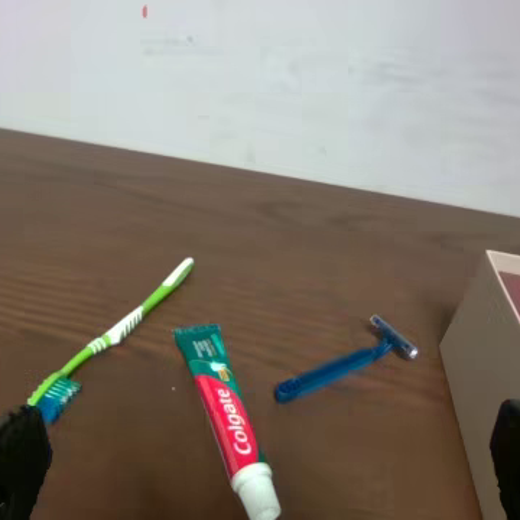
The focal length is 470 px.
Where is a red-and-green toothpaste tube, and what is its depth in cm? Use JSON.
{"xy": [200, 340], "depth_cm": 32.4}
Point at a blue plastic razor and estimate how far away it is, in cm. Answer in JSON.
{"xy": [321, 376], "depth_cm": 32.0}
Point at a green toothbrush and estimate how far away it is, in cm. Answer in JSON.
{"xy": [58, 389], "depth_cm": 27.8}
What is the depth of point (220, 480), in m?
0.253
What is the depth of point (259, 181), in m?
0.587
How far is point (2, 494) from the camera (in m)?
0.081
